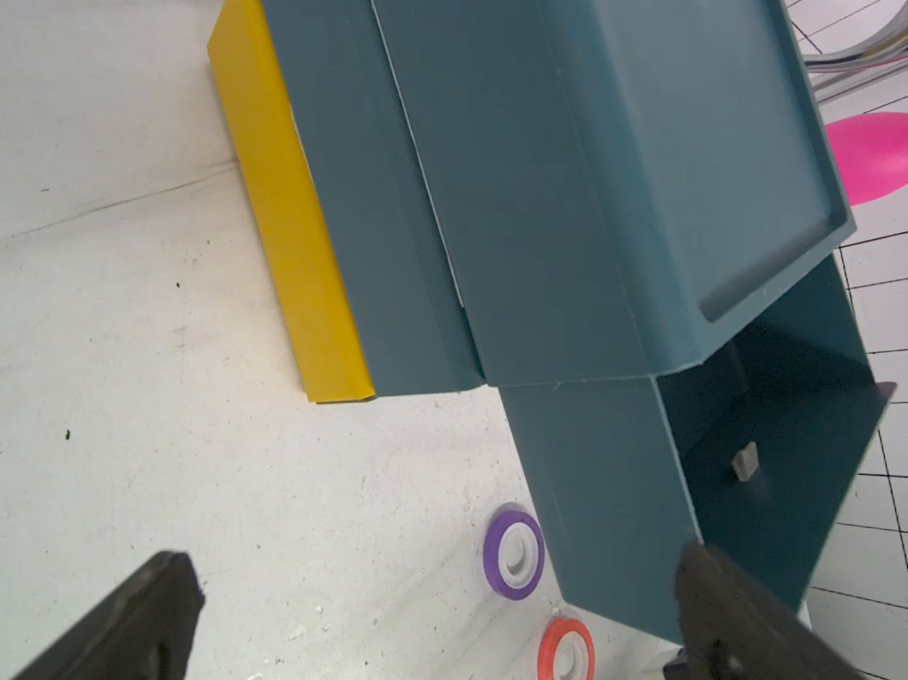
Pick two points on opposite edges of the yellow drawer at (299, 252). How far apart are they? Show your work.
Physical size ≈ 19.7 cm
Edges: (226, 0), (342, 401)
Size in pixels = √((342 − 226)² + (401 − 0)²) = 417 px
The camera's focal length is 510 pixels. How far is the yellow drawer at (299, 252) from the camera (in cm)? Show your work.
Depth = focal length × physical size / size in pixels = 510 × 19.7 / 417 = 24.1 cm
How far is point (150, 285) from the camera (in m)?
0.258
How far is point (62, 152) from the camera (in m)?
0.246
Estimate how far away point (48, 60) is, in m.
0.250
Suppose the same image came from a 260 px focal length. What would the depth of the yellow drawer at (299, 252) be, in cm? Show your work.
Depth = focal length × physical size / size in pixels = 260 × 19.7 / 417 = 12.3 cm
